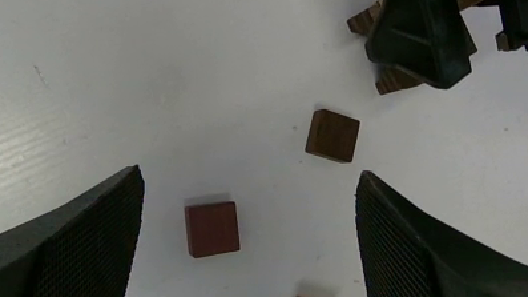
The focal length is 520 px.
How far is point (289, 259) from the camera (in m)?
0.338
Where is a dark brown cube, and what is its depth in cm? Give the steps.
Pixel: (210, 223)
Opposite edges: (186, 233), (237, 227)
Size in the image = sqrt((237 - 186)^2 + (233 - 227)^2) = 51 px
True size ≈ 3.1 cm
Depth = focal length * true size / size in the image = 520 * 3.1 / 51 = 31.6 cm
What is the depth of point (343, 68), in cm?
36.8
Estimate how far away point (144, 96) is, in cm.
31.8
